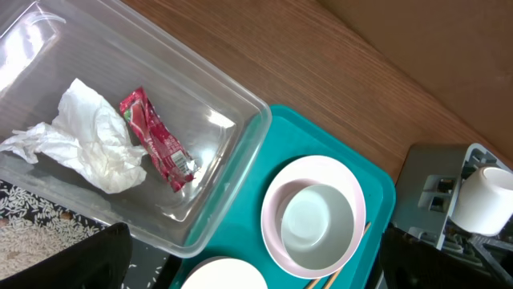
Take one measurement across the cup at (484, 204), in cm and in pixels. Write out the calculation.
True size ≈ 10.0 cm
Edges: (475, 232), (498, 167)
Size in the image = sqrt((498 - 475)^2 + (232 - 167)^2) = 69 px
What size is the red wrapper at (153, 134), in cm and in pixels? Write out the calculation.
True size ≈ 12.7 cm
Edges: (127, 98), (187, 181)
Size in the image = sqrt((187 - 127)^2 + (181 - 98)^2) = 102 px
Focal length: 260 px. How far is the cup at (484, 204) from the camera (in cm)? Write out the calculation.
Distance from the camera = focal length * true size / size in the image = 260 * 10.0 / 69 = 37.7 cm
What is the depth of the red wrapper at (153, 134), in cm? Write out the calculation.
Distance from the camera = focal length * true size / size in the image = 260 * 12.7 / 102 = 32.4 cm
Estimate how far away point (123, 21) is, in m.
0.26
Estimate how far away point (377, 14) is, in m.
0.43
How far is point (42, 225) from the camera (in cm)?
29.9
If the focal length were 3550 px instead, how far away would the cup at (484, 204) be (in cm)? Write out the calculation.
Distance from the camera = focal length * true size / size in the image = 3550 * 10.0 / 69 = 514.5 cm
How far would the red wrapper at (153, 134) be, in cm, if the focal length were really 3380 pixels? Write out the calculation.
Distance from the camera = focal length * true size / size in the image = 3380 * 12.7 / 102 = 420.8 cm
